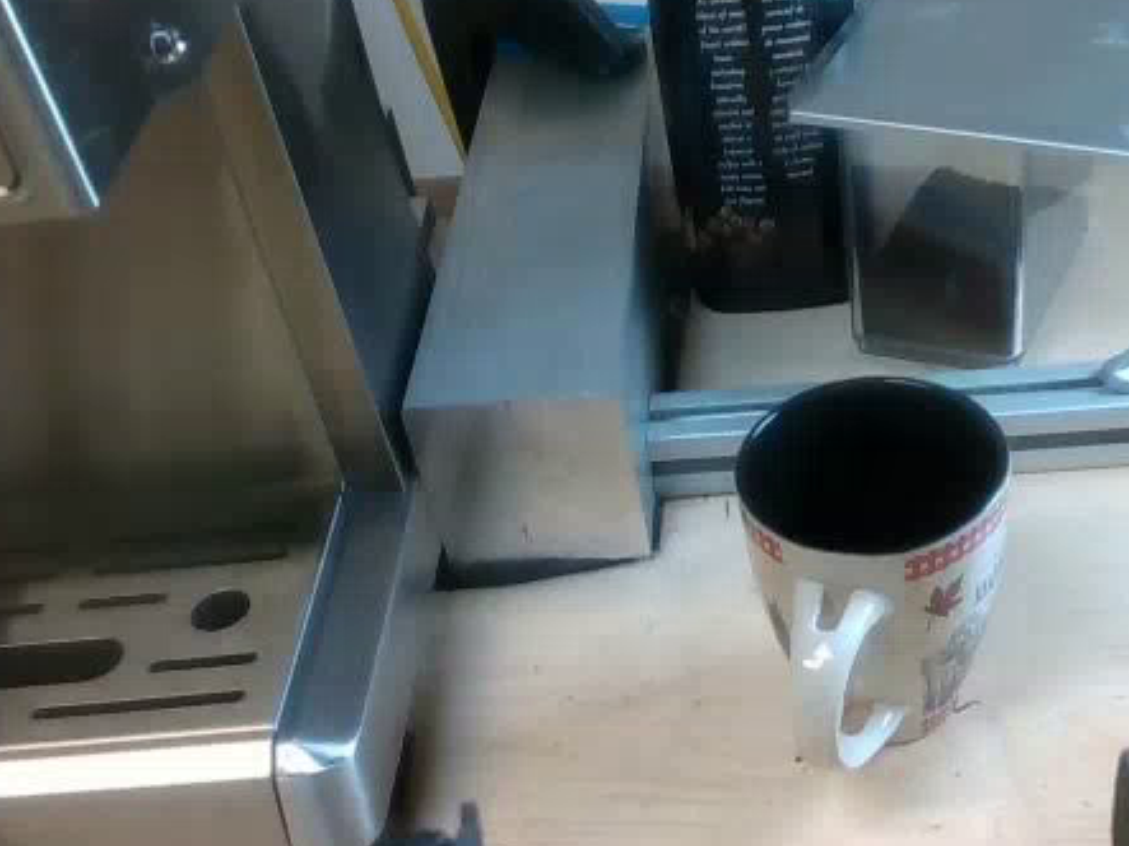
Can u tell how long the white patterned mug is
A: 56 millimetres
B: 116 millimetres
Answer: B
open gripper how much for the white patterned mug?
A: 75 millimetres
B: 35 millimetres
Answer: A
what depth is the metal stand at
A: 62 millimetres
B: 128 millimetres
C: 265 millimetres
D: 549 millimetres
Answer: D
